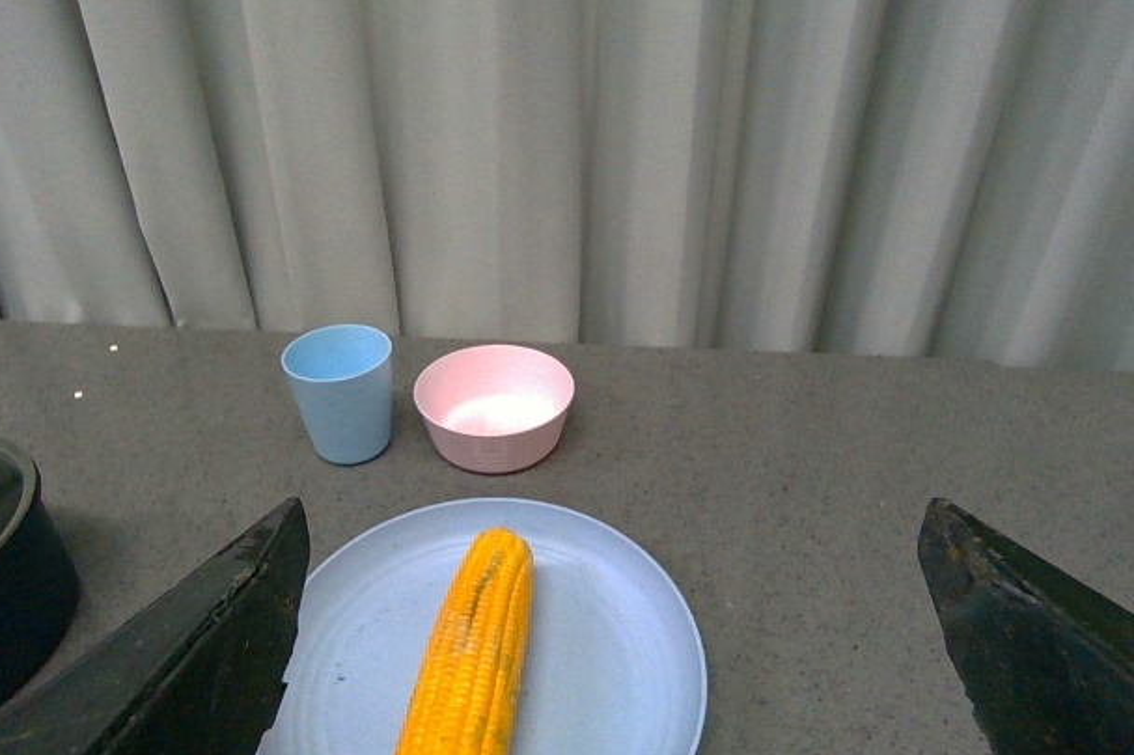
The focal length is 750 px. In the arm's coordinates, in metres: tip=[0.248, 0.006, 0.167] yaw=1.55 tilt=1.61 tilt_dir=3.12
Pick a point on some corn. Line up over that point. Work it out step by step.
Corn: pixel (456, 737)
Going straight down, the gripper lands: below the image
Error right in the image ≈ -0.049 m
Error up in the image ≈ 0.122 m
Image right, in the arm's axes = (cos(yaw), sin(yaw)) = (cos(1.55), sin(1.55)) = (0.021, 1.000)
Image up, in the arm's axes = (-sin(yaw), cos(yaw)) = (-1.000, 0.021)
Move = error right × image right + error up × image up = -0.049 × (0.021, 1.000) + 0.122 × (-1.000, 0.021) = (-0.123, -0.046) m
Goal = tip + move = (0.248, 0.006) + (-0.123, -0.046) = (0.125, -0.040) m
Distance to move = √((-0.123)² + (-0.046)²) = 0.131 m
Lined up before moving (within 0.02 m)? 0.131 ≥ 0.02, so no
